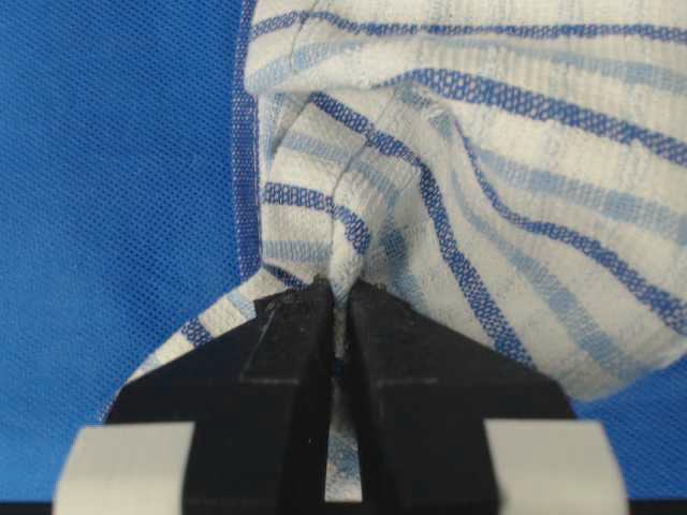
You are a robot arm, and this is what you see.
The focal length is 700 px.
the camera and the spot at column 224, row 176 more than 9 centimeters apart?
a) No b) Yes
b
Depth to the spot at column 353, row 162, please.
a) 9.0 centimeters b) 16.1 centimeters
b
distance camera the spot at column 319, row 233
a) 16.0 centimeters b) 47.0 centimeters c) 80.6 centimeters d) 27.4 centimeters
a
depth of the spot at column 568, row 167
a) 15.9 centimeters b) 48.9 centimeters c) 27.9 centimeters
a
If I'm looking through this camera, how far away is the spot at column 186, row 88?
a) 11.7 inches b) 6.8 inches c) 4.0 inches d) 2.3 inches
b
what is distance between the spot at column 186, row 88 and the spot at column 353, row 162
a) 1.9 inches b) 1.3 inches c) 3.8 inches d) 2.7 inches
a
